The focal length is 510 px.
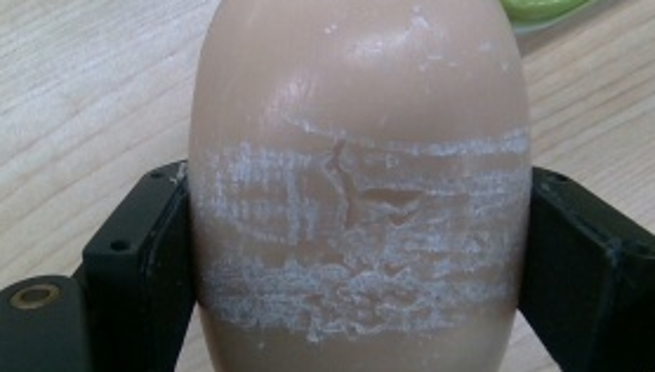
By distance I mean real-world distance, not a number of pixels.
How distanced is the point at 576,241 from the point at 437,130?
1.06 inches

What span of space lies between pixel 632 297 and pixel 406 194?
32 mm

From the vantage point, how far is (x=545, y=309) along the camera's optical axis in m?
0.079

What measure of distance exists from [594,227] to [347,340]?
37mm

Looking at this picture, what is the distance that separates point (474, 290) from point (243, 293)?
0.032 m

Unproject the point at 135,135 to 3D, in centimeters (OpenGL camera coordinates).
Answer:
(-5.3, 1.4, -13.7)

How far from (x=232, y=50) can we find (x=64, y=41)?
9.1 cm

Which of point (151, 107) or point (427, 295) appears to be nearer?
point (427, 295)

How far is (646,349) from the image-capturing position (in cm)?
6.8

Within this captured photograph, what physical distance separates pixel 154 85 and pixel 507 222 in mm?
102

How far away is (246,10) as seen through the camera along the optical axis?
0.067m

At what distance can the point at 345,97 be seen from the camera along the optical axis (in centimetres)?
6.2

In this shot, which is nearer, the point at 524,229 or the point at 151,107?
the point at 524,229

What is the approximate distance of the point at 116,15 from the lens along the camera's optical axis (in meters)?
0.134

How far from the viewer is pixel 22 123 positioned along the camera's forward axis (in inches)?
5.30

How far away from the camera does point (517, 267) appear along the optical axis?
0.078 metres

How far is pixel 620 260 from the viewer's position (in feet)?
0.215

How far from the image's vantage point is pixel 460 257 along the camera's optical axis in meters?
0.069

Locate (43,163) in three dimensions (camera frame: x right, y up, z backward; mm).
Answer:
(-78, 6, -136)

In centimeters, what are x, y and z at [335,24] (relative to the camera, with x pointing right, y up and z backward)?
(0.1, 2.0, -6.3)
